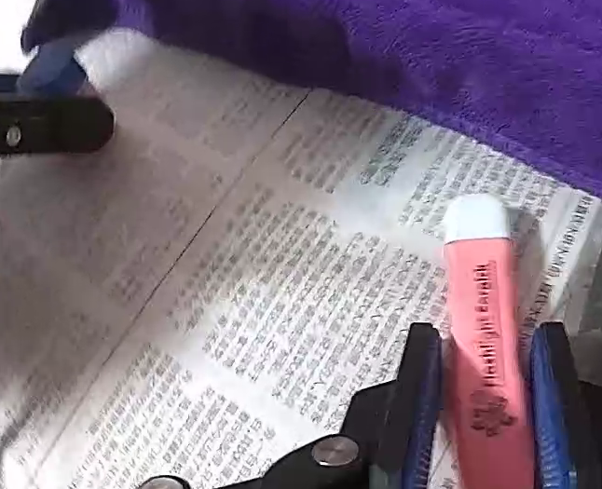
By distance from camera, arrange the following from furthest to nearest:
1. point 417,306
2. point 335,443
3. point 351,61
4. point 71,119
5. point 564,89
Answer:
point 71,119
point 351,61
point 417,306
point 564,89
point 335,443

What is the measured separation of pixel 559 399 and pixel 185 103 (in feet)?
0.533

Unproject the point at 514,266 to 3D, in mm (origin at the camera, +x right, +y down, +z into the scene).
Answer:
(47, 5, 122)

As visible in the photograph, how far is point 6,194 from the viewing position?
215 millimetres

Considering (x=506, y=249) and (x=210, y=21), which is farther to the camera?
(x=210, y=21)

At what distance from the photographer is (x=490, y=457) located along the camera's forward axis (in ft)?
0.344

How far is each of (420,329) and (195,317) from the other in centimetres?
6.7

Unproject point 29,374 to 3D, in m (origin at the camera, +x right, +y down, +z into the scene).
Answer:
(-0.089, 0.041, 0.166)

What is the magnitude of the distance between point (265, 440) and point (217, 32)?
0.134 meters

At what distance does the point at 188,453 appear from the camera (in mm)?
137

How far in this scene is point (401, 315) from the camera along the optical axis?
5.35 inches

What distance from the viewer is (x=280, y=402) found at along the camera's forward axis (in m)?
0.135

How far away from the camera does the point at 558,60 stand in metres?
0.112

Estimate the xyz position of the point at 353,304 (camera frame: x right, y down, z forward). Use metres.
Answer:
(0.013, 0.015, 0.142)

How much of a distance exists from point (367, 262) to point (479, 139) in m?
0.046

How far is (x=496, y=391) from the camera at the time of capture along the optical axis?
10.9 cm

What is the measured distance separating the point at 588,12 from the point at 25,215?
0.705 feet

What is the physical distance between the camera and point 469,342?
0.115 metres

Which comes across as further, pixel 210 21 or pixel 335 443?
pixel 210 21

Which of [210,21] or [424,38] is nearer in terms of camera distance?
[424,38]

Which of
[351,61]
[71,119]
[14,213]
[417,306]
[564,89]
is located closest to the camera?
[564,89]

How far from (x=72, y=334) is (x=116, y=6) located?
0.148 metres

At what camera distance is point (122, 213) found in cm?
18.5
